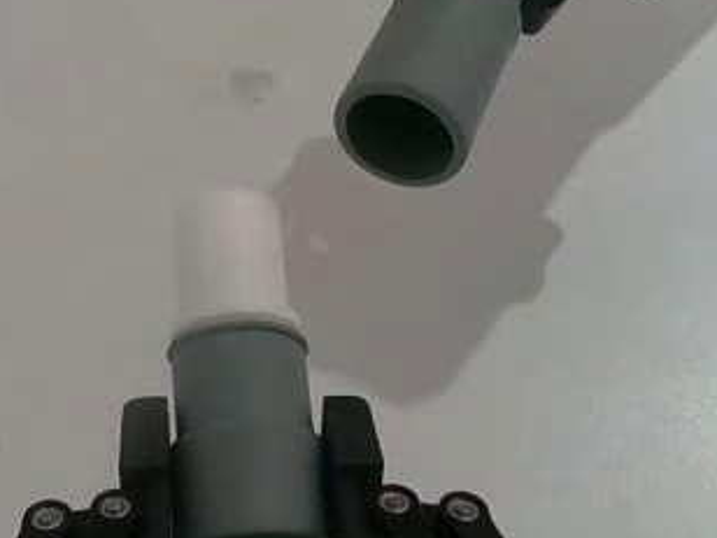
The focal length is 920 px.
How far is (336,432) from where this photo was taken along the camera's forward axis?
0.155m

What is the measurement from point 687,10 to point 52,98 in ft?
0.780

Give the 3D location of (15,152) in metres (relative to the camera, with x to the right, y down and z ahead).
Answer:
(-0.133, -0.046, 0.343)

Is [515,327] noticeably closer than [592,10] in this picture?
Yes

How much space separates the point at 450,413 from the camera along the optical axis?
0.288m

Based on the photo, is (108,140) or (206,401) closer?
(206,401)

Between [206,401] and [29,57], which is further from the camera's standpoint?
[29,57]

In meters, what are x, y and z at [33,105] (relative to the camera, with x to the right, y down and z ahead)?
(-0.129, -0.065, 0.354)

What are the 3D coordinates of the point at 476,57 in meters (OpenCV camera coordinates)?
(0.023, -0.043, 0.194)

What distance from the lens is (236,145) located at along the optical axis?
0.340m

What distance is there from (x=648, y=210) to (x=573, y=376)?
6.3cm

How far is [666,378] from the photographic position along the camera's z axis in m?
0.287

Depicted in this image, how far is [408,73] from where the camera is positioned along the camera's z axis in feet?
0.612

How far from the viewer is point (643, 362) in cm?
29.0

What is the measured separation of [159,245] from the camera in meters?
0.320

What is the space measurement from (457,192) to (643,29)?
0.305ft

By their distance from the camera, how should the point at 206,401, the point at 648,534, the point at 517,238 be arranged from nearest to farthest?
the point at 206,401, the point at 648,534, the point at 517,238

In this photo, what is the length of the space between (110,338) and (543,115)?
16.9 centimetres

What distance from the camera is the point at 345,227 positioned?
321mm

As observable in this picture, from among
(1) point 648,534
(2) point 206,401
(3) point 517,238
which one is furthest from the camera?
(3) point 517,238

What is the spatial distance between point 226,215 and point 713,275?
189 millimetres

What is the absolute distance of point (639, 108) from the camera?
13.13 inches
